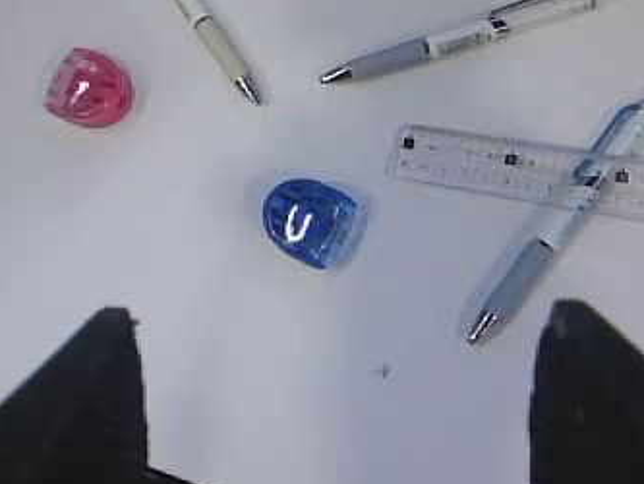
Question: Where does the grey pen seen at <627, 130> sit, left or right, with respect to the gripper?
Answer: right

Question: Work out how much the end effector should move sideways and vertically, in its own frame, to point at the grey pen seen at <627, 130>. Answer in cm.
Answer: 14.0 to the right / 10.6 down

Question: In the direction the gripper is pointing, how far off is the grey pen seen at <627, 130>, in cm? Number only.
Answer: 29.2

